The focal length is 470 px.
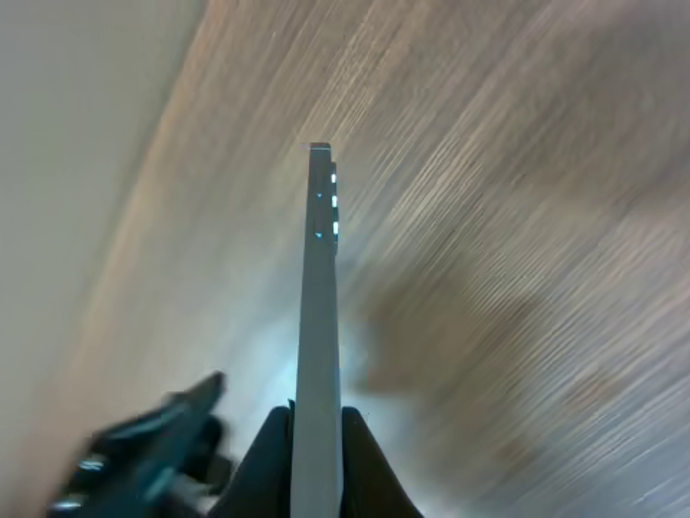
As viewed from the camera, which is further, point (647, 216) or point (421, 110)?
point (421, 110)

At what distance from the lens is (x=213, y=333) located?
39.8cm

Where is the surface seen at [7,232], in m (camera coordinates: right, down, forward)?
(-0.293, -0.023, 0.386)

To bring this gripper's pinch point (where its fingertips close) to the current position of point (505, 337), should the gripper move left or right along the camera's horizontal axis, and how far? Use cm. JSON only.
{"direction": "right", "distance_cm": 9.6}

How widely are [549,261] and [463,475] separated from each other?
14.1 centimetres

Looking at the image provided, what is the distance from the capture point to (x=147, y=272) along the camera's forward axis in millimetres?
440

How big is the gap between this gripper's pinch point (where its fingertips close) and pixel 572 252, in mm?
200

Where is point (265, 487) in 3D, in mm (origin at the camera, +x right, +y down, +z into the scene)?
(-11, 31, 62)

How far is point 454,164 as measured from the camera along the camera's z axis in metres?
0.276

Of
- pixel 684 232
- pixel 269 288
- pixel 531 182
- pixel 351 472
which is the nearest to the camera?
pixel 351 472

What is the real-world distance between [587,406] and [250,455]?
233 mm

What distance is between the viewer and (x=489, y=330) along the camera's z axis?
273mm

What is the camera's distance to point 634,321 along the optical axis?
0.774ft

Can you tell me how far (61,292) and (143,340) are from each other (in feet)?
0.376

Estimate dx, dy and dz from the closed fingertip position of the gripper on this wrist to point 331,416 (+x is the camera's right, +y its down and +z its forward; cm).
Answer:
(0.3, -0.7, -1.3)

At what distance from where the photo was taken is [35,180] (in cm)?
37.3

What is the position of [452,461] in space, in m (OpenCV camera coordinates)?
(0.066, 0.125, 0.293)

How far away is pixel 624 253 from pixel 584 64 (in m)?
0.096

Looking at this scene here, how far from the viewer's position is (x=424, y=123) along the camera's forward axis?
0.929 ft

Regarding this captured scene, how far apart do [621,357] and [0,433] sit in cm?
68.9

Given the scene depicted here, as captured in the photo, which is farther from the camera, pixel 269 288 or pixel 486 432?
pixel 269 288

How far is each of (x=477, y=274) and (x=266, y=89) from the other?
0.666 feet

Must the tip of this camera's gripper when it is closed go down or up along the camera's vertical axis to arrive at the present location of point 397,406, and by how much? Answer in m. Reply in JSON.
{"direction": "down", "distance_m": 0.062}

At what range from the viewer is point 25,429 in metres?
0.597

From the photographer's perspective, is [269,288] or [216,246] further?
[216,246]

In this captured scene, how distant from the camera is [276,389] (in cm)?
36.5

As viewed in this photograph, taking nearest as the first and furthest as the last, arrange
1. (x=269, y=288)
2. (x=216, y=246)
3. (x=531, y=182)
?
(x=531, y=182) < (x=269, y=288) < (x=216, y=246)
